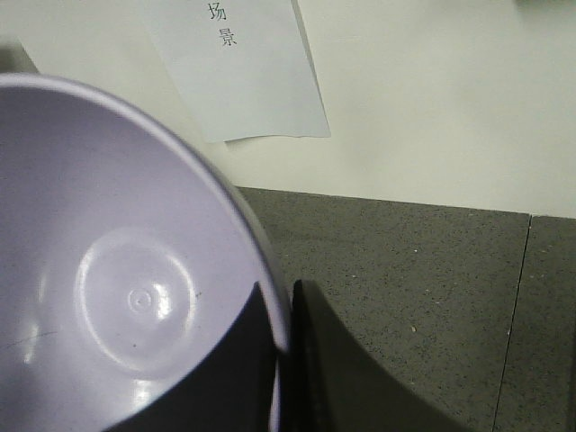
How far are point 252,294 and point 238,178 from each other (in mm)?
692

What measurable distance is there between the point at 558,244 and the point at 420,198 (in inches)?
6.82

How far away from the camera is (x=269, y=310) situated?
0.311 feet

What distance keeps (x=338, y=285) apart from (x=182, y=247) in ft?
1.464

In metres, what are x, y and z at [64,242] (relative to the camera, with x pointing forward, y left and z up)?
(0.153, 0.076, -0.014)

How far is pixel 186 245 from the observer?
0.142 metres

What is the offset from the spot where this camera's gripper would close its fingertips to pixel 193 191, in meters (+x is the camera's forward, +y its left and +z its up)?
(0.009, 0.027, 0.033)

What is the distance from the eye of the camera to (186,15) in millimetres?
556

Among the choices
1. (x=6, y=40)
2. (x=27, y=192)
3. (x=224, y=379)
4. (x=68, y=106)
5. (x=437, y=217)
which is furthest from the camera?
(x=6, y=40)

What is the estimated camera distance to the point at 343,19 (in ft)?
1.600

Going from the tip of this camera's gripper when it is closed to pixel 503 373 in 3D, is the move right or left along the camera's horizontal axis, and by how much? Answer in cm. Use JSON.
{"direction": "right", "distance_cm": 20.9}

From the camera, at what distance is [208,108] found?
66.1cm

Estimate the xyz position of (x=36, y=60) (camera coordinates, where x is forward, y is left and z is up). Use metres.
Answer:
(0.801, 0.448, 0.253)

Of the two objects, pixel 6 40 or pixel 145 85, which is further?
pixel 6 40

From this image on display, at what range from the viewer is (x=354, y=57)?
20.27 inches

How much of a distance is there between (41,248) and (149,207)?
0.044m

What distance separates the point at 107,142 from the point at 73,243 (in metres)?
0.046

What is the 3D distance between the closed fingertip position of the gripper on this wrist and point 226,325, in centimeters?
2.7

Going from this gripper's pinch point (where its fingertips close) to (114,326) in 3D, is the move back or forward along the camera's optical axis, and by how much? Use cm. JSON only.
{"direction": "forward", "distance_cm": 3.5}

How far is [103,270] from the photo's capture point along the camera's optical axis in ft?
0.509

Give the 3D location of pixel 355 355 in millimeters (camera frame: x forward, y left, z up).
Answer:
(80, -12, -28)

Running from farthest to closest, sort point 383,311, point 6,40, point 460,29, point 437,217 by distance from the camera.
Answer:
point 6,40
point 437,217
point 383,311
point 460,29

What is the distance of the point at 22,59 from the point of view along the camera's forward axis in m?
0.819

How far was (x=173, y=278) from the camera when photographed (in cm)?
14.9

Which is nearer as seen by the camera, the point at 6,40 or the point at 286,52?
the point at 286,52

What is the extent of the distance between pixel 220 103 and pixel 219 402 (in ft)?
2.006
